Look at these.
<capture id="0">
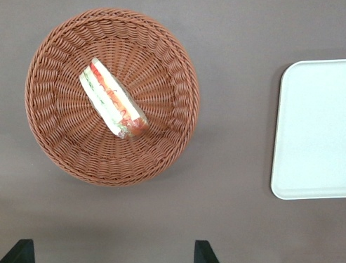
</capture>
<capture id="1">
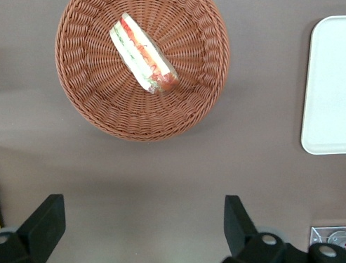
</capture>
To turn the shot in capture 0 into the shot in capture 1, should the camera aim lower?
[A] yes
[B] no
A
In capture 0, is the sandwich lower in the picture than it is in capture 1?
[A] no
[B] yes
B
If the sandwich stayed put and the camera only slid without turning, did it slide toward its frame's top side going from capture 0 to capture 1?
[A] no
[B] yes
A
